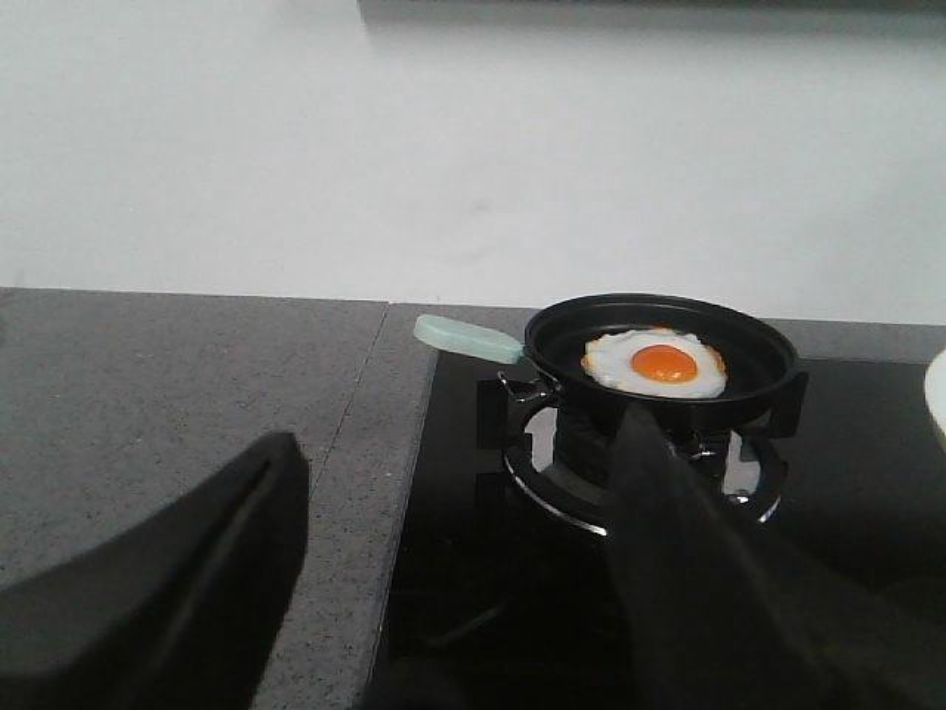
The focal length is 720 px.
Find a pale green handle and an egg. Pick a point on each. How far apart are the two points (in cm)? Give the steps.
Pale green handle: pixel (445, 333), depth: about 39.5 cm
Egg: pixel (658, 361), depth: about 46.1 cm
Gap across the image: about 13.4 cm
Depth gap = 46.1 - 39.5 = 6.6 cm
Distance = sqrt(gap across the image^2 + depth gap^2) = sqrt(13.4^2 + 6.6^2) = 14.9 cm
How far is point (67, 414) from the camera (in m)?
0.533
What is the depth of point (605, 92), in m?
0.654
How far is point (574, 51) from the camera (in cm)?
64.1
